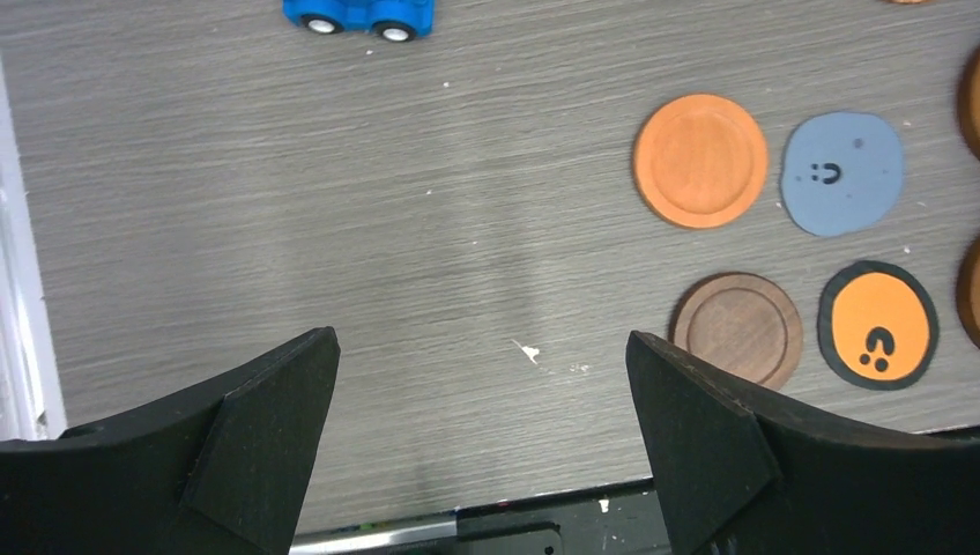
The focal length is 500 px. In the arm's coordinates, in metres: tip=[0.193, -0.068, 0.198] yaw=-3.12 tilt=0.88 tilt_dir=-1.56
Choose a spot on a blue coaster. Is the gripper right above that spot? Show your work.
Blue coaster: pixel (845, 158)
Where the gripper would land: (480, 308)
Error right in the image ~ 0.249 m
Error up in the image ~ 0.102 m
Image right, in the arm's axes = (cos(yaw), sin(yaw)) = (cos(-3.12), sin(-3.12)) = (-1.000, -0.022)
Image up, in the arm's axes = (-sin(yaw), cos(yaw)) = (0.022, -1.000)
Move = error right * image right + error up * image up = 0.249 * (-1.000, -0.022) + 0.102 * (0.022, -1.000) = (-0.247, -0.107) m
New position = tip + move = (0.193, -0.068) + (-0.247, -0.107) = (-0.054, -0.175) m
Distance to move = sqrt((-0.247)**2 + (-0.107)**2) = 0.269 m
Lined up (within 0.02 m)? 0.269 >= 0.02, so no
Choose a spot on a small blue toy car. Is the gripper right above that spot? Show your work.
Small blue toy car: pixel (399, 29)
Where the gripper would land: (480, 308)
Error right in the image ~ -0.051 m
Error up in the image ~ 0.179 m
Image right, in the arm's axes = (cos(yaw), sin(yaw)) = (cos(-3.12), sin(-3.12)) = (-1.000, -0.022)
Image up, in the arm's axes = (-sin(yaw), cos(yaw)) = (0.022, -1.000)
Move = error right * image right + error up * image up = -0.051 * (-1.000, -0.022) + 0.179 * (0.022, -1.000) = (0.055, -0.178) m
New position = tip + move = (0.193, -0.068) + (0.055, -0.178) = (0.248, -0.246) m
Distance to move = sqrt(0.055**2 + (-0.178)**2) = 0.186 m
Lined up (within 0.02 m)? 0.186 >= 0.02, so no
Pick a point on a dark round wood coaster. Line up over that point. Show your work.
Dark round wood coaster: pixel (736, 323)
Where the gripper would land: (480, 308)
Error right in the image ~ 0.173 m
Error up in the image ~ -0.010 m
Image right, in the arm's axes = (cos(yaw), sin(yaw)) = (cos(-3.12), sin(-3.12)) = (-1.000, -0.022)
Image up, in the arm's axes = (-sin(yaw), cos(yaw)) = (0.022, -1.000)
Move = error right * image right + error up * image up = 0.173 * (-1.000, -0.022) + (-0.010) * (0.022, -1.000) = (-0.173, 0.006) m
New position = tip + move = (0.193, -0.068) + (-0.173, 0.006) = (0.020, -0.062) m
Distance to move = sqrt((-0.173)**2 + 0.006**2) = 0.173 m
Lined up before moving (within 0.02 m)? 0.173 >= 0.02, so no
